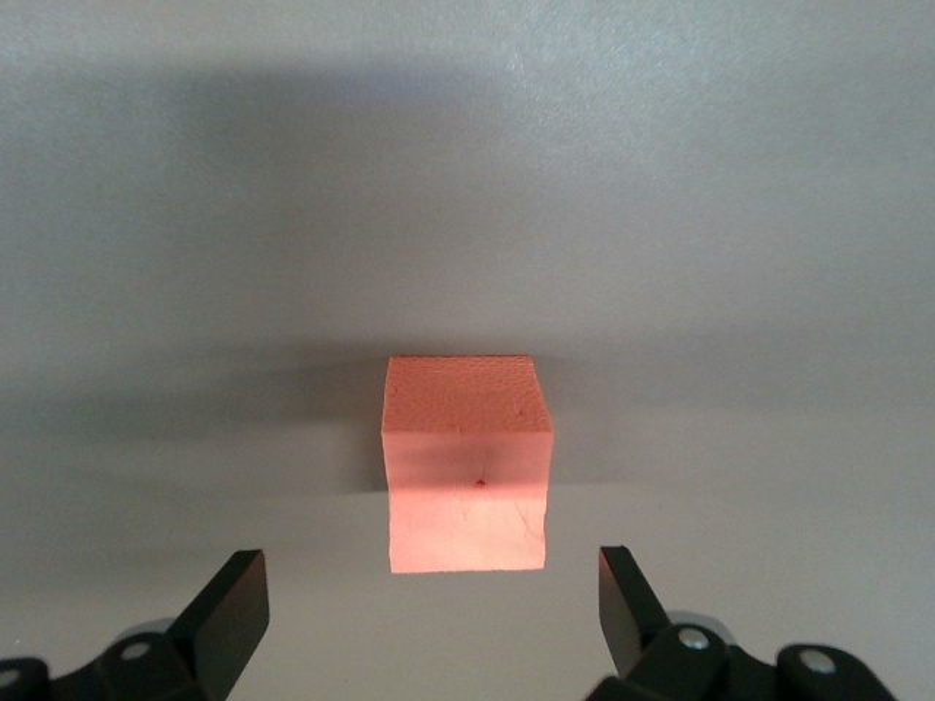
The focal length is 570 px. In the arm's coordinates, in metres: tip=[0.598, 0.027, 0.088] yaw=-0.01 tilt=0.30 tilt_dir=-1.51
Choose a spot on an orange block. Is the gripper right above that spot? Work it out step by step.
Orange block: pixel (469, 434)
Spot straight below the gripper: (436, 487)
Offset right in the picture ≈ 0.012 m
Offset up in the picture ≈ 0.021 m
Picture right, in the arm's axes = (cos(yaw), sin(yaw)) = (cos(-0.01), sin(-0.01)) = (1.000, -0.010)
Picture up, in the arm's axes = (-sin(yaw), cos(yaw)) = (0.010, 1.000)
Move = offset right × picture right + offset up × picture up = 0.012 × (1.000, -0.010) + 0.021 × (0.010, 1.000) = (0.012, 0.021) m
Target = tip + move = (0.598, 0.027) + (0.012, 0.021) = (0.610, 0.048) m
Length of the move = √(0.012² + 0.021²) = 0.024 m
Lined up (within 0.02 m)? 0.024 ≥ 0.02, so no
